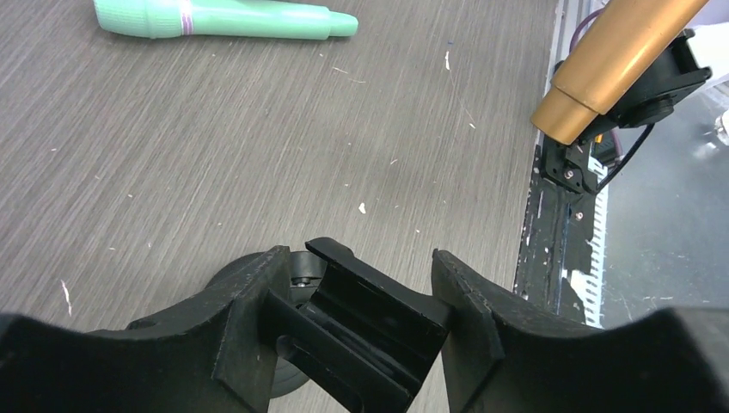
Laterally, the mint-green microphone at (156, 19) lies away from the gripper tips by 168 mm to the left.
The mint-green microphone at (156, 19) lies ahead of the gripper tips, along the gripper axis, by 230 mm.
